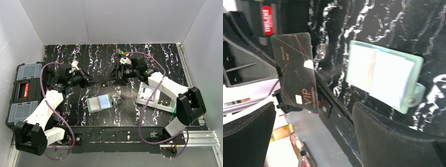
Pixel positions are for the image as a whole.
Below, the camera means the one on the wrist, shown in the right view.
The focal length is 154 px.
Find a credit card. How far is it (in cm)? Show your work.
Position in the image: (297, 69)
Endpoints: (290, 33), (299, 107)
Apparent size = √((299 - 290)² + (107 - 33)²) = 75 px
Physical size ≈ 7.9 cm
Depth = focal length · physical size / apparent size = 154 · 7.9 / 75 = 16.2 cm
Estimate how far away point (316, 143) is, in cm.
68.4
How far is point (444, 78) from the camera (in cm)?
21.2
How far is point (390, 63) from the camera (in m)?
0.27
